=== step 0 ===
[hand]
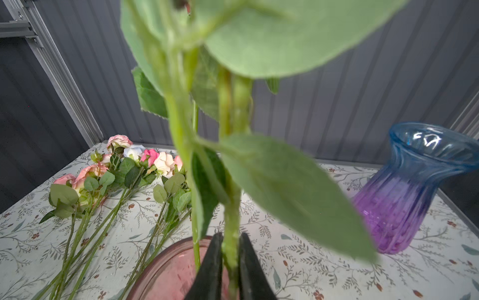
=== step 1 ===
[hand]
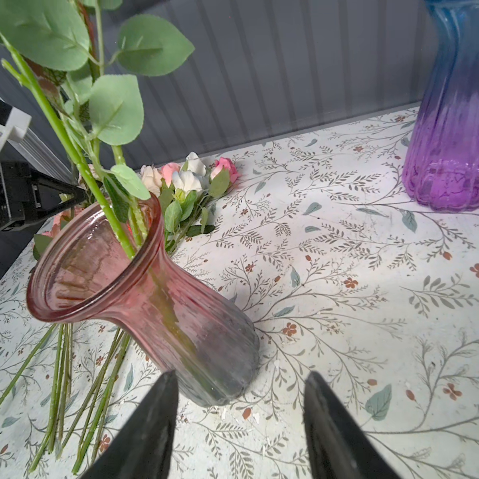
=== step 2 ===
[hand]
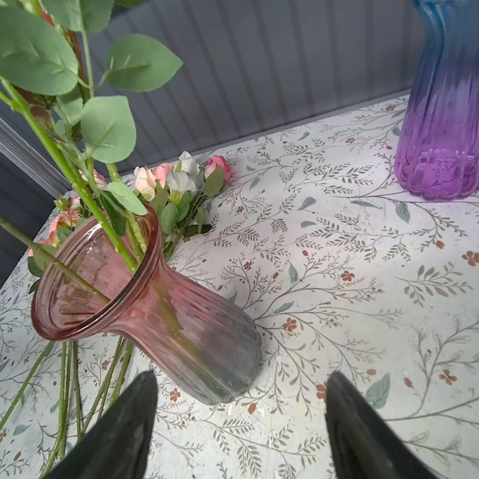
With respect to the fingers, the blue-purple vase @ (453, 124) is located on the right.
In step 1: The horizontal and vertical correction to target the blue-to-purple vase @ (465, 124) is 8.9 inches to the right and 2.3 inches up.
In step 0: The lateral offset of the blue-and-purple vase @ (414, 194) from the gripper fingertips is 11.3 inches to the right.
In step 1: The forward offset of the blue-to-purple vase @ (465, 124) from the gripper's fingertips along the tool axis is 8.6 inches.
